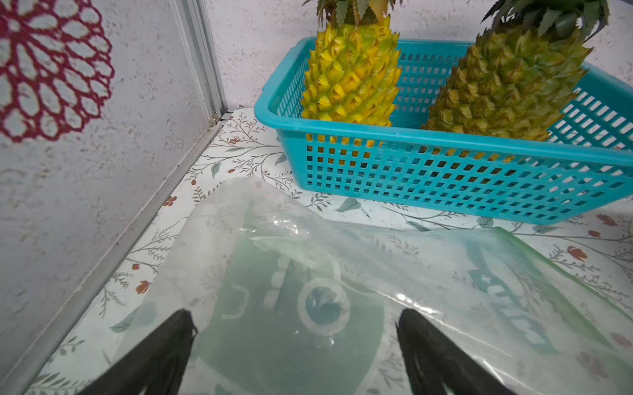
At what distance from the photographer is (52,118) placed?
221 mm

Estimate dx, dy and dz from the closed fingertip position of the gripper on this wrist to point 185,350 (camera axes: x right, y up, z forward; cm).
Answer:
(-4.4, -0.5, -1.1)

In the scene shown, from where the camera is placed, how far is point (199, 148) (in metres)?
0.335

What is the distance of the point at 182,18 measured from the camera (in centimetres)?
35.2

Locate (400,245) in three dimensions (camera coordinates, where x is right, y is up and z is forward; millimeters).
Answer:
(96, -46, 216)

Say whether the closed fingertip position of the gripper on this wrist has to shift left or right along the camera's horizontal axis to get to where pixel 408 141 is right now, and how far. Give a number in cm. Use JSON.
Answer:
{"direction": "right", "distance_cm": 8.0}

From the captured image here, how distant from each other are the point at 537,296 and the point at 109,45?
49.9 cm

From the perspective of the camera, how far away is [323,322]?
0.176 meters

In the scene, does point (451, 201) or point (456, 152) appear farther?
point (451, 201)

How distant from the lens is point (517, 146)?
0.497 feet

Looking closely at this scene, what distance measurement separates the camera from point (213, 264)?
0.212 m

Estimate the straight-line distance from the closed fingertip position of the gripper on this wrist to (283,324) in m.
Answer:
0.094

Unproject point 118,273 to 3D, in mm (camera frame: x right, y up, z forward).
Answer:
(-173, -70, 210)

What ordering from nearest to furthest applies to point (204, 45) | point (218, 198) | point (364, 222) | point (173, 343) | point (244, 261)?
1. point (173, 343)
2. point (244, 261)
3. point (364, 222)
4. point (218, 198)
5. point (204, 45)

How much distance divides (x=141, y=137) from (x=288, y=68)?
0.768 ft

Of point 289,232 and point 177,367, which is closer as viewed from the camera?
point 177,367

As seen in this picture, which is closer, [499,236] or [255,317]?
[255,317]

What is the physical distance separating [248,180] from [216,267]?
111 mm

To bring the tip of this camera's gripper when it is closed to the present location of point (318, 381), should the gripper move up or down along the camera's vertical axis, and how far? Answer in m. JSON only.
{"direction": "down", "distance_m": 0.069}

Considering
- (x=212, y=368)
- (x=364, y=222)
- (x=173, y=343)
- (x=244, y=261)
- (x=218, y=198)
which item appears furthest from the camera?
(x=218, y=198)

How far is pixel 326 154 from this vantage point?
8.27 inches

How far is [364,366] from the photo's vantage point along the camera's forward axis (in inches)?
6.16

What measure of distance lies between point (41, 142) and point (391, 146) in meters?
0.331

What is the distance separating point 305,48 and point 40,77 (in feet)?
0.959

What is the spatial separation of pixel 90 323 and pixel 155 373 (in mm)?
180

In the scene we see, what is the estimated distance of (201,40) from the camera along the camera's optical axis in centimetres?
38.1

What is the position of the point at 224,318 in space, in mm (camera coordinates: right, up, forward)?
(-62, -94, 181)
